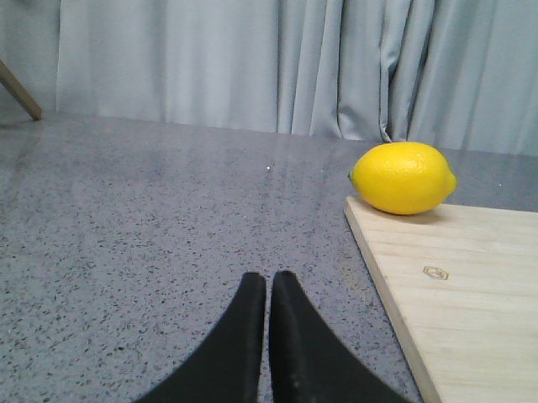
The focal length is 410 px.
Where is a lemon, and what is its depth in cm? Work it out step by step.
Location: (403, 179)
Edge pixels: (362, 198), (445, 157)
Size in pixels = sqrt((445 - 362)^2 + (198 - 157)^2) = 93 px
Physical size: about 7.9 cm
Distance = focal length * physical size / size in pixels = 410 * 7.9 / 93 = 34.8 cm
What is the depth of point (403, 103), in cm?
70.8
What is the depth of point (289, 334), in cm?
8.2
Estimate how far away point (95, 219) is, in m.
0.363
